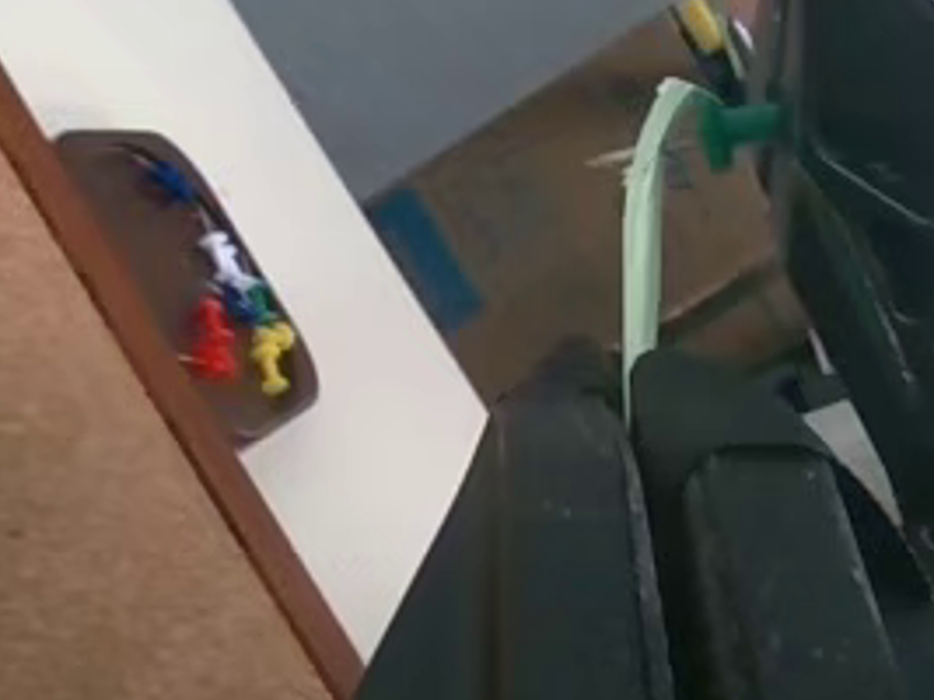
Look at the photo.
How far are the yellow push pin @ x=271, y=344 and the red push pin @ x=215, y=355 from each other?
roughly 3.2 centimetres
